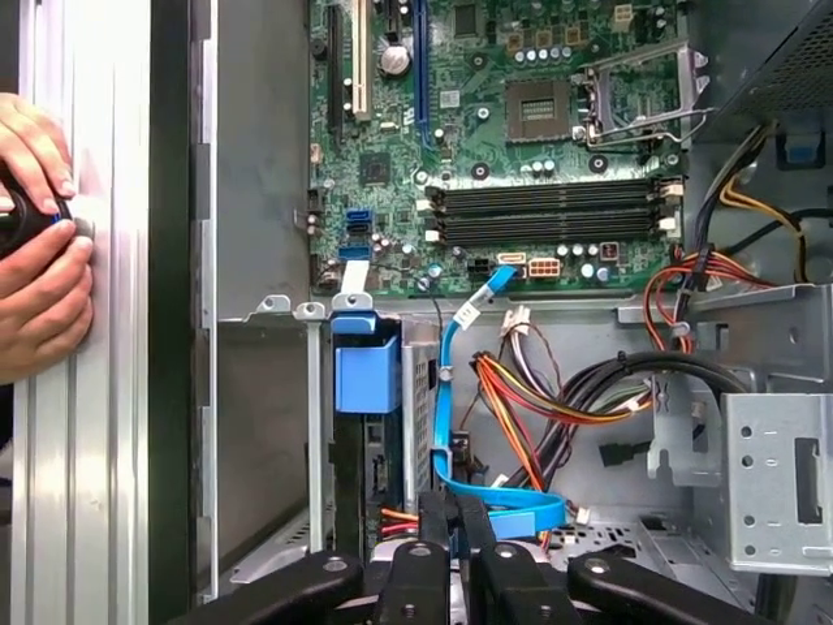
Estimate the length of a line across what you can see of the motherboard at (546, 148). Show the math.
Physical span ≈ 24.4 cm
Endpoints: (310, 148), (682, 148)
Span in the image = 682 - 310 = 372 px
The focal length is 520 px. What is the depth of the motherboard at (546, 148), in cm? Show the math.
Depth = focal length × physical span / span in the image = 520 × 24.4 / 372 = 34.1 cm
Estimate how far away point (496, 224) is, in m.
0.33
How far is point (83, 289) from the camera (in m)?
0.41
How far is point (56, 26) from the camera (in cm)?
42.2
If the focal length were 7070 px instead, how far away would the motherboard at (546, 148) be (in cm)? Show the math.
Depth = focal length × physical span / span in the image = 7070 × 24.4 / 372 = 463.7 cm
